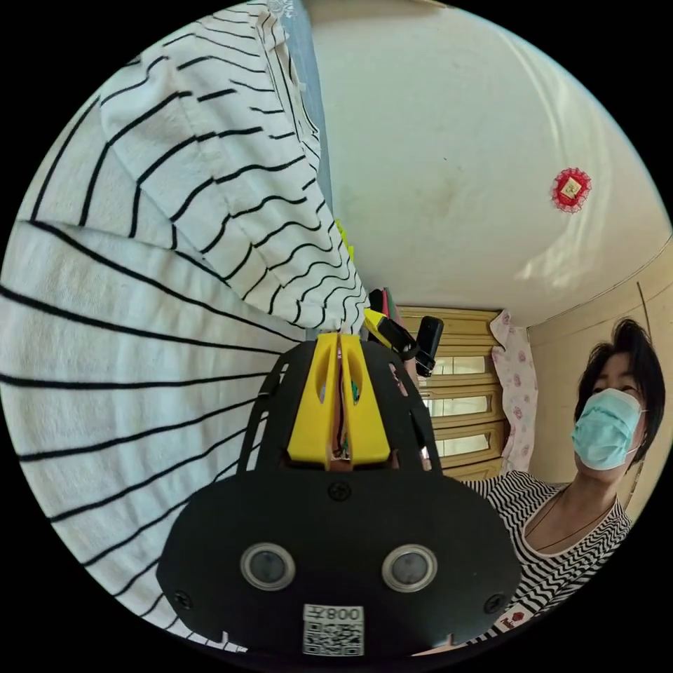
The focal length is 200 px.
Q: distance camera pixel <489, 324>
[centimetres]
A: About 214.6 cm
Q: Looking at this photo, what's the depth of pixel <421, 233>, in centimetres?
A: About 127.2 cm
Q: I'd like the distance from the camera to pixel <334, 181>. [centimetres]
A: About 90.0 cm
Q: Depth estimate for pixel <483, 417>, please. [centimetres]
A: About 192.8 cm
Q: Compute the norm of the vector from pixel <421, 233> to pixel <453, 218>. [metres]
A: About 0.267 m
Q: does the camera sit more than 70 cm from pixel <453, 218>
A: Yes
